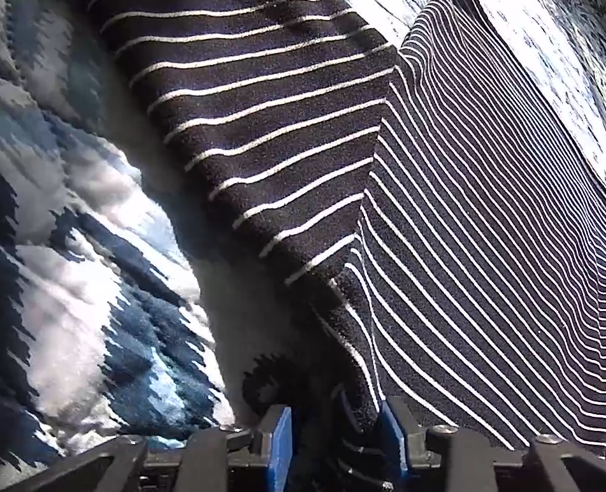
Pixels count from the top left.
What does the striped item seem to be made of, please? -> It seems to be made of soft woven or knitted fabric.
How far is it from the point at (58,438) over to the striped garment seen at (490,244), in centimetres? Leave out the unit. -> 21.6
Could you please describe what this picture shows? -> A gripper with two jaws is positioned at a dark, white-striped piece of clothing or cloth, with a blue, white and black patterned, quilted-looking fabric lying on the left.
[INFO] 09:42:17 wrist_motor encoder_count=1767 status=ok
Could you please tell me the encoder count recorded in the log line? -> The recorded encoder count is 1767.
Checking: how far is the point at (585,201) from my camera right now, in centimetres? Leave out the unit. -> 38.5
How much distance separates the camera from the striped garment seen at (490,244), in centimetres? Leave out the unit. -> 23.7
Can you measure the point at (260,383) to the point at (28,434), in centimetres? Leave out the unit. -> 7.3
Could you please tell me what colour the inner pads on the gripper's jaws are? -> Blue
